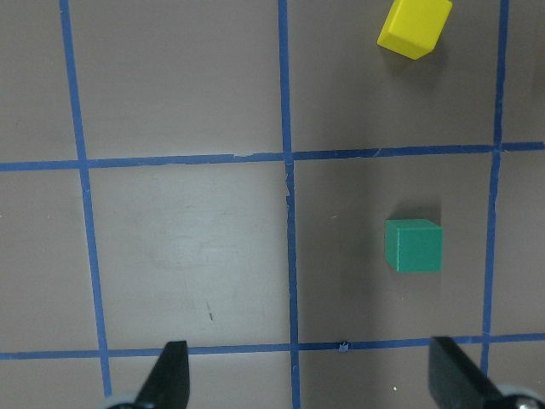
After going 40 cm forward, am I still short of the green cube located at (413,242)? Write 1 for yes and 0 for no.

0

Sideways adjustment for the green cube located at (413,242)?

Right: 13.4 cm

